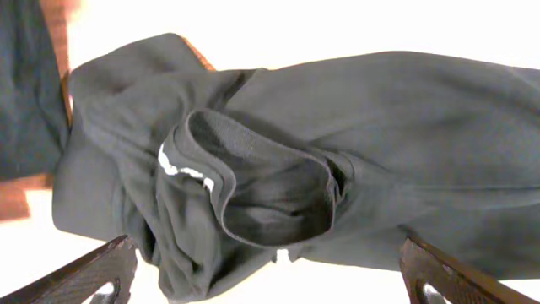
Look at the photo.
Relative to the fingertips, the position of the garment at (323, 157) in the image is higher.
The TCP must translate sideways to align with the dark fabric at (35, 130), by 173 millimeters left.
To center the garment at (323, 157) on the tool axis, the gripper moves 43 millimeters right and 28 millimeters down.
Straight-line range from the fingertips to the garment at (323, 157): 134 millimeters.
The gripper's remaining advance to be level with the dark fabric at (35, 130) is 115 millimeters.
